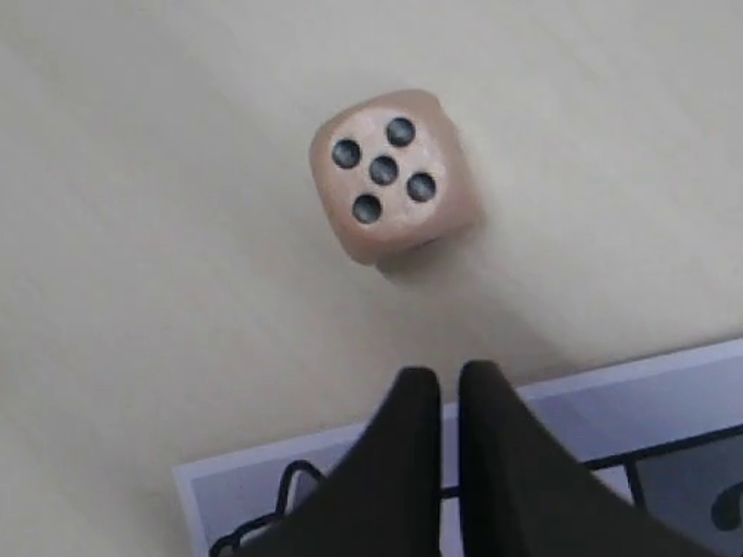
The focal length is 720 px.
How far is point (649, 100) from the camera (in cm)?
16.2
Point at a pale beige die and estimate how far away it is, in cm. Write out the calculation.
Position in the image: (388, 212)
Edges: (364, 101), (420, 244)
Span in the image = √((420 − 364)² + (244 − 101)²) = 154 px
True span ≈ 3.0 cm
Distance = focal length × true span ÷ span in the image = 720 × 3.0 ÷ 154 = 14.0 cm
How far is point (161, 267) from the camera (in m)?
0.174
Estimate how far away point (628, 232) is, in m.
0.162
